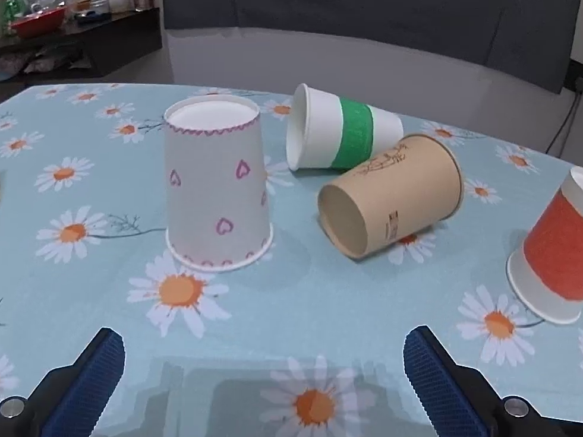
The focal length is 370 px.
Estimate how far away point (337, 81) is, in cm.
91.5
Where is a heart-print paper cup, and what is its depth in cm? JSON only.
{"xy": [216, 177], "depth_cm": 19.3}
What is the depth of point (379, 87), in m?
0.888
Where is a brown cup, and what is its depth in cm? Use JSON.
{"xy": [407, 188], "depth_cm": 21.3}
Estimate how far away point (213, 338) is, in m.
0.190
